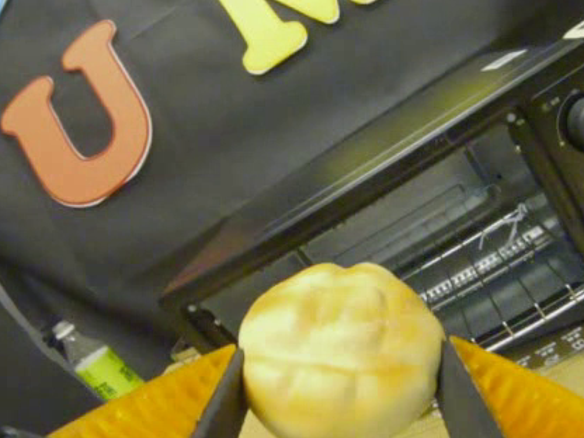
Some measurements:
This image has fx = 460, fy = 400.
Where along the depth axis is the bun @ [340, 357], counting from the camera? Approx. 12.6 cm
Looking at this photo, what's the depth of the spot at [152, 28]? Approx. 68.0 cm
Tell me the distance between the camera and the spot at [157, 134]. Approx. 69.0 cm
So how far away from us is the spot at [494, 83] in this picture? Approx. 23.0 cm
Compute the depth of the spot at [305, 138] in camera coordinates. Approx. 64.2 cm
